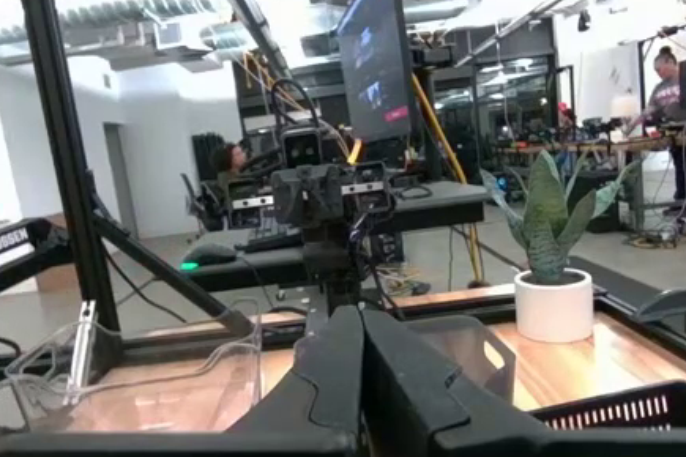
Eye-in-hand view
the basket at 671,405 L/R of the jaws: right
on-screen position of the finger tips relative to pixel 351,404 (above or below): above
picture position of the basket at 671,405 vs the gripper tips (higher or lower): lower
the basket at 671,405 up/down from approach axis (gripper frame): down 22 centimeters
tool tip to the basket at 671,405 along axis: 25 centimeters
